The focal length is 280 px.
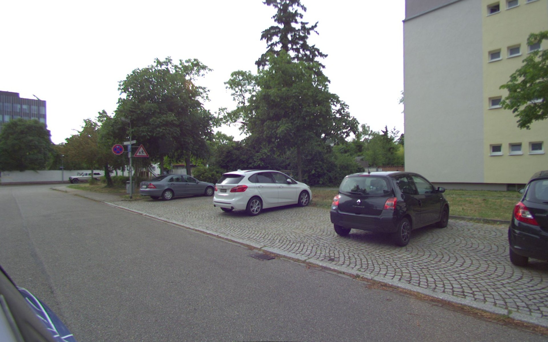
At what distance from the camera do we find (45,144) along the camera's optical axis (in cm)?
4454

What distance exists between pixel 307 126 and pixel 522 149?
12855 millimetres

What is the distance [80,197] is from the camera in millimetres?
20047

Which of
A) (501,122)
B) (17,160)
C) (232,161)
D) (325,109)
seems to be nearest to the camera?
(325,109)

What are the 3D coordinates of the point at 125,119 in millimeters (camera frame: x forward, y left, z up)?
(16507, 8380, 2866)

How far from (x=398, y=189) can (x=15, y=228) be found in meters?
10.0

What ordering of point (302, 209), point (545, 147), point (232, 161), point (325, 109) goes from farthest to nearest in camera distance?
point (232, 161), point (545, 147), point (325, 109), point (302, 209)

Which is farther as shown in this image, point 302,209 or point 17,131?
point 17,131

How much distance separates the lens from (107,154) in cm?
2386

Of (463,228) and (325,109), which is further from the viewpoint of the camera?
(325,109)

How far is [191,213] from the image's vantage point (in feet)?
36.3

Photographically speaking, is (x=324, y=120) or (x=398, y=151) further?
(x=398, y=151)

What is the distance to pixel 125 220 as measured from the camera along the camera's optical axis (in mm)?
9659

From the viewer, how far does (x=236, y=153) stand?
2805 centimetres

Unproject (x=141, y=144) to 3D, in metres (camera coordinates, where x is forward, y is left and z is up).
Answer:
(19.49, 8.78, 1.67)

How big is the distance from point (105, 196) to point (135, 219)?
39.3 feet

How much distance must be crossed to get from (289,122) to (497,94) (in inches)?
522

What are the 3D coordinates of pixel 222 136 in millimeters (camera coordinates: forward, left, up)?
(69162, 11507, 8019)

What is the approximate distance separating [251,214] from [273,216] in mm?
750

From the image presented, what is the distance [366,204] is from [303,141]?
8060 millimetres

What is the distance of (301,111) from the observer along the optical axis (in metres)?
13.4

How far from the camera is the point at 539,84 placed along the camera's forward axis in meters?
8.83

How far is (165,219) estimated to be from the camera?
397 inches
